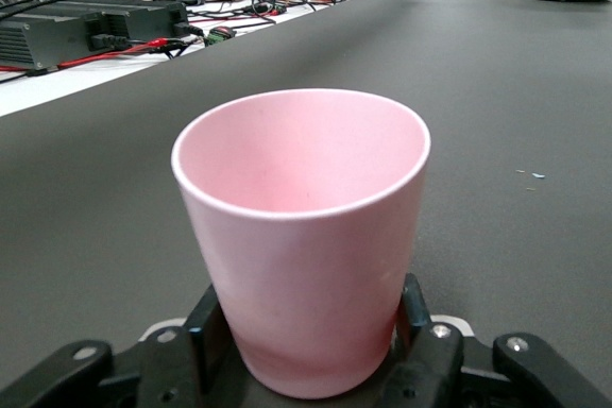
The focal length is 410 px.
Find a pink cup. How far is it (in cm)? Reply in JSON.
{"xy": [301, 180], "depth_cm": 15.2}
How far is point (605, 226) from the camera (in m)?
0.210
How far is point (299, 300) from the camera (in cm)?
9.7
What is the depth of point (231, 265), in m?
0.095
